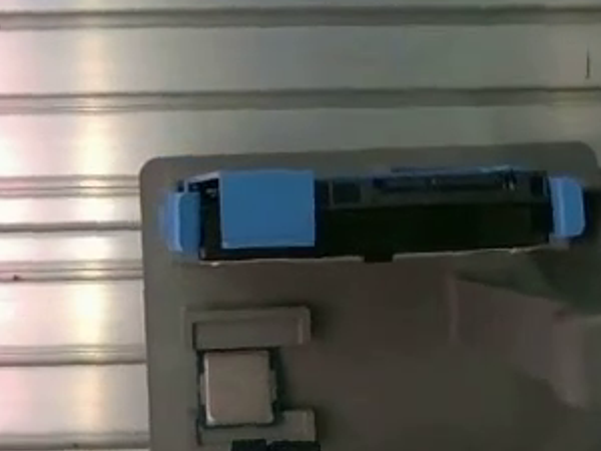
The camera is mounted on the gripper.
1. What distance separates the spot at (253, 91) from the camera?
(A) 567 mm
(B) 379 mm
(B)
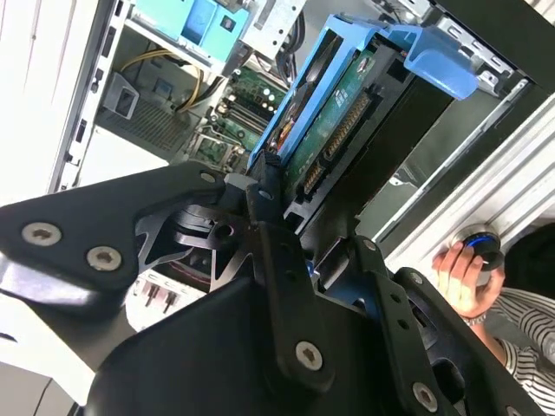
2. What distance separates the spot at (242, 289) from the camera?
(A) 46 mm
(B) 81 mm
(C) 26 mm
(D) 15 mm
(B)
